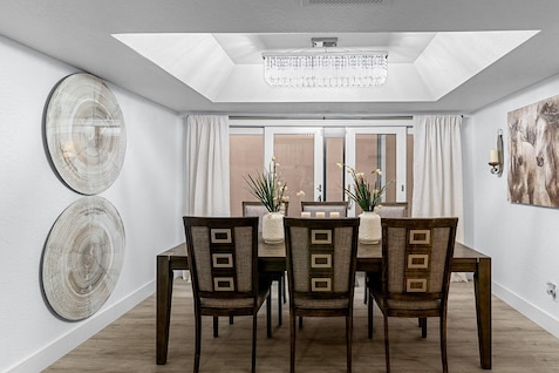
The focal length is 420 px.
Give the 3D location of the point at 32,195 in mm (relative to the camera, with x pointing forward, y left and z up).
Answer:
(2863, 1591, -57)

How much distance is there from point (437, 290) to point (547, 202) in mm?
1478

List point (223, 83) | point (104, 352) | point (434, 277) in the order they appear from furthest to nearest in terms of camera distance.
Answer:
1. point (223, 83)
2. point (104, 352)
3. point (434, 277)

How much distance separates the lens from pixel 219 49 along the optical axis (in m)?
4.21

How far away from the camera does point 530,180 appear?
3.64 m

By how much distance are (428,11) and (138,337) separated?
10.4ft

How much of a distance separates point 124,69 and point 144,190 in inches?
60.5

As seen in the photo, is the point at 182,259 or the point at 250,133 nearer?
the point at 182,259

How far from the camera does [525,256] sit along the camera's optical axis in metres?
3.82

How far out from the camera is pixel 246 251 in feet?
9.11

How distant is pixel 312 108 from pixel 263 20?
2.81 metres

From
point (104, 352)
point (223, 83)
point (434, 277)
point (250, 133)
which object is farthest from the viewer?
point (250, 133)

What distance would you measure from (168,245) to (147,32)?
127 inches

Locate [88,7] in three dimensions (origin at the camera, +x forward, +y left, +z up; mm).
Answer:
(2166, 940, 885)

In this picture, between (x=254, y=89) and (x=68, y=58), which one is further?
(x=254, y=89)

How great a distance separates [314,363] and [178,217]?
3.16 meters

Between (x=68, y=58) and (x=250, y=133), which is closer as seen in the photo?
(x=68, y=58)

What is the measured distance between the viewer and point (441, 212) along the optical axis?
5.16 meters

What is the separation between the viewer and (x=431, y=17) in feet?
7.14

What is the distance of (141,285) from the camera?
4506 millimetres

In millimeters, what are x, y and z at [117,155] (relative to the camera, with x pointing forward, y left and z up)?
(3880, 1431, 277)

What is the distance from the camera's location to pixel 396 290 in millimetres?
2736

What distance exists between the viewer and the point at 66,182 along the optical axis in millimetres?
3161
